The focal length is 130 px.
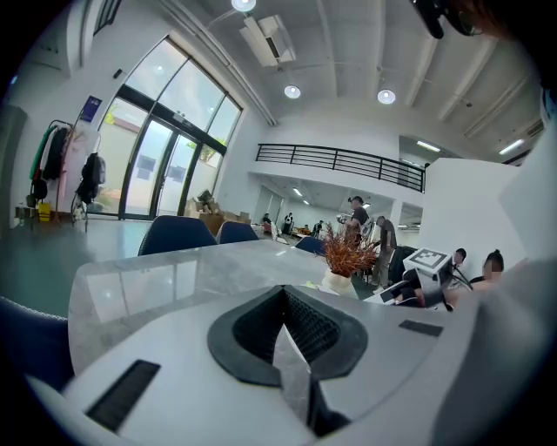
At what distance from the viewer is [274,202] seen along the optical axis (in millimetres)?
7734

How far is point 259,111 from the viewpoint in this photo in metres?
4.478

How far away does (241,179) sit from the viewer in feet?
16.168

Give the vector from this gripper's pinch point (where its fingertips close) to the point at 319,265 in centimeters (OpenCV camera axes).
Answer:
(24.7, 22.7, 69.5)

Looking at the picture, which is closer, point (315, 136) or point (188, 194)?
point (188, 194)

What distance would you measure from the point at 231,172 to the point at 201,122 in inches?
76.60

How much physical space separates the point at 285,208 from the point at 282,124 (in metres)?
4.574

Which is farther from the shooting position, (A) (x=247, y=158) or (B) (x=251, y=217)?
(B) (x=251, y=217)

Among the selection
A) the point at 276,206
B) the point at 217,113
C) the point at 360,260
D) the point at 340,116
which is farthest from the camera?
the point at 276,206

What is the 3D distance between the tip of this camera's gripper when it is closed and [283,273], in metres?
0.470

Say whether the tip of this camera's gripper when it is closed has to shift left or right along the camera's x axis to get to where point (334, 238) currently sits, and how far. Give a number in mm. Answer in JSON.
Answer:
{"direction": "right", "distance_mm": 192}

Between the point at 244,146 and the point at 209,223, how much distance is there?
3.252 metres

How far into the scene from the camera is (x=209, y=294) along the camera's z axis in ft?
0.957

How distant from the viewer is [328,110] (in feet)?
13.656

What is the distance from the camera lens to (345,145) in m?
4.005

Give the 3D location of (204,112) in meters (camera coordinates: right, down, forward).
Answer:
(-2.278, -3.307, 2.999)

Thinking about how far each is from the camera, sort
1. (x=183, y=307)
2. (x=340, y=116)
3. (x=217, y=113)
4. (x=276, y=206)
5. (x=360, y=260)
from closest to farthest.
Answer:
1. (x=183, y=307)
2. (x=360, y=260)
3. (x=217, y=113)
4. (x=340, y=116)
5. (x=276, y=206)

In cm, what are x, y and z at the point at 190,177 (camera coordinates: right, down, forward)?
(-263.4, -130.3, 332.6)

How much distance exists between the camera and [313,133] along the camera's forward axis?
4.416 meters

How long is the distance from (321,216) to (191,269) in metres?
7.275

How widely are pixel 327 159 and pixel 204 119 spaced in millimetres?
4204

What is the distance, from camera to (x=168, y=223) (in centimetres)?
52.9

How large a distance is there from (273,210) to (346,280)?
742.4 centimetres

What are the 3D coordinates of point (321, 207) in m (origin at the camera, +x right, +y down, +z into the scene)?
(2.318, -0.778, 7.157)

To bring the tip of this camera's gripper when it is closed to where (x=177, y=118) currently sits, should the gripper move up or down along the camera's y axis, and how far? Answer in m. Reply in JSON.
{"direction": "up", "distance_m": 2.701}

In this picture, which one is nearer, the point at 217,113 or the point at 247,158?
the point at 217,113

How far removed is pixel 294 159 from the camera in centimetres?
464.6
